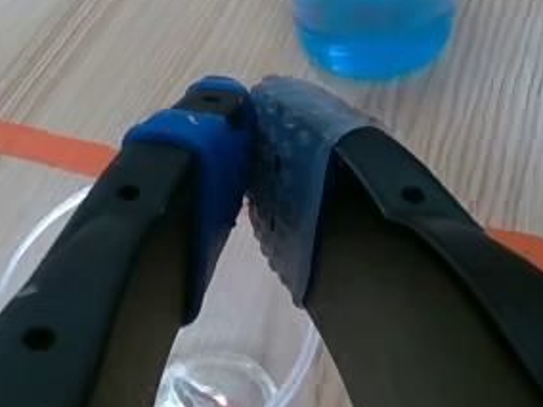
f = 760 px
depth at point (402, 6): 32.5 cm.
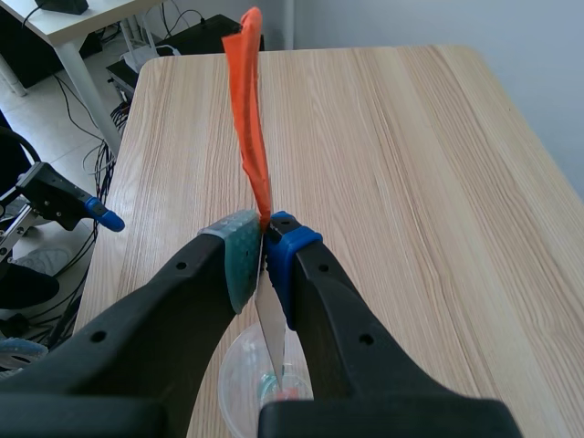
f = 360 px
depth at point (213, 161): 48.9 cm.
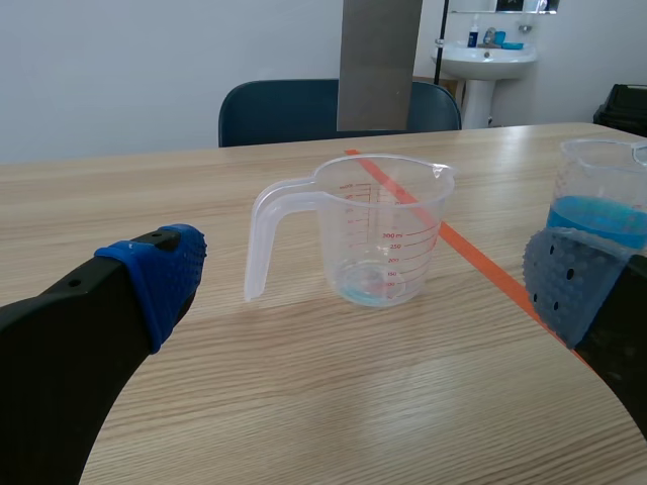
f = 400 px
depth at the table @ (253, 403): 21.1 cm.
